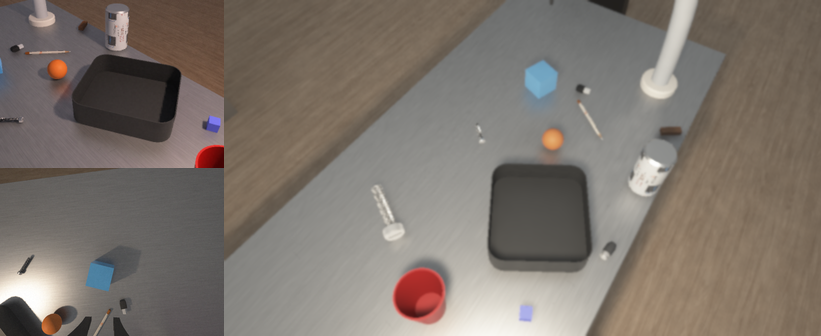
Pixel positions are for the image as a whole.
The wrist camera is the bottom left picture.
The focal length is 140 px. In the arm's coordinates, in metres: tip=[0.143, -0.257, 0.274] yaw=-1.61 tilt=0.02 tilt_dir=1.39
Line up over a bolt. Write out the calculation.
Bolt: pixel (24, 266)
Where the gripper would land: (110, 278)
Error right in the picture ≈ -0.235 m
Error up in the picture ≈ 0.014 m
Picture right, in the arm's axes = (cos(yaw), sin(yaw)) = (cos(-1.61), sin(-1.61)) = (-0.039, -0.999)
Picture up, in the arm's axes = (-sin(yaw), cos(yaw)) = (0.999, -0.039)
Move = error right × picture right + error up × picture up = -0.235 × (-0.039, -0.999) + 0.014 × (0.999, -0.039) = (0.023, 0.234) m
Goal = tip + move = (0.143, -0.257) + (0.023, 0.234) = (0.166, -0.023) m
Length of the move = √(0.023² + 0.234²) = 0.235 m
Already lined up (within 0.02 m)? 0.235 ≥ 0.02, so no
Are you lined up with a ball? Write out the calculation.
Ball: pixel (51, 323)
Where the gripper would land: (110, 278)
Error right in the picture ≈ -0.140 m
Error up in the picture ≈ -0.121 m
Picture right, in the arm's axes = (cos(yaw), sin(yaw)) = (cos(-1.61), sin(-1.61)) = (-0.039, -0.999)
Picture up, in the arm's axes = (-sin(yaw), cos(yaw)) = (0.999, -0.039)
Move = error right × picture right + error up × picture up = -0.140 × (-0.039, -0.999) + (-0.121) × (0.999, -0.039) = (-0.115, 0.145) m
Goal = tip + move = (0.143, -0.257) + (-0.115, 0.145) = (0.028, -0.112) m
Length of the move = √((-0.115)² + 0.145²) = 0.185 m
Lined up (within 0.02 m)? 0.185 ≥ 0.02, so no
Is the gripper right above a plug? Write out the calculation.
Plug: pixel (123, 306)
Where the gripper would land: (110, 278)
Error right in the picture ≈ 0.036 m
Error up in the picture ≈ -0.084 m
Picture right, in the arm's axes = (cos(yaw), sin(yaw)) = (cos(-1.61), sin(-1.61)) = (-0.039, -0.999)
Picture up, in the arm's axes = (-sin(yaw), cos(yaw)) = (0.999, -0.039)
Move = error right × picture right + error up × picture up = 0.036 × (-0.039, -0.999) + (-0.084) × (0.999, -0.039) = (-0.085, -0.033) m
Goal = tip + move = (0.143, -0.257) + (-0.085, -0.033) = (0.058, -0.290) m
Length of the move = √((-0.085)² + (-0.033)²) = 0.091 m
Lined up (within 0.02 m)? 0.091 ≥ 0.02, so no
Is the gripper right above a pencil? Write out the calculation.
Pencil: pixel (102, 322)
Where the gripper would land: (110, 278)
Error right in the picture ≈ -0.019 m
Error up in the picture ≈ -0.133 m
Picture right, in the arm's axes = (cos(yaw), sin(yaw)) = (cos(-1.61), sin(-1.61)) = (-0.039, -0.999)
Picture up, in the arm's axes = (-sin(yaw), cos(yaw)) = (0.999, -0.039)
Move = error right × picture right + error up × picture up = -0.019 × (-0.039, -0.999) + (-0.133) × (0.999, -0.039) = (-0.132, 0.024) m
Goal = tip + move = (0.143, -0.257) + (-0.132, 0.024) = (0.011, -0.233) m
Length of the move = √((-0.132)² + 0.024²) = 0.134 m
Lined up (within 0.02 m)? 0.134 ≥ 0.02, so no
